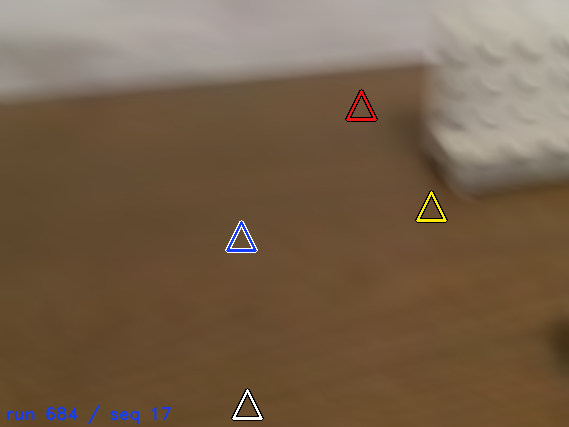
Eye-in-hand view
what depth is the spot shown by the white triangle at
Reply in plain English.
I'd say 35.1 cm.
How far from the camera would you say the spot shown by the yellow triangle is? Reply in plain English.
47.3 cm.
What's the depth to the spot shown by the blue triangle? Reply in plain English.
45.5 cm, roughly.
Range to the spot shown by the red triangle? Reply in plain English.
The camera is 58.4 cm from the spot shown by the red triangle.
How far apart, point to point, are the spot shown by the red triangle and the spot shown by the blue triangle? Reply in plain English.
It comes to 17.1 cm.
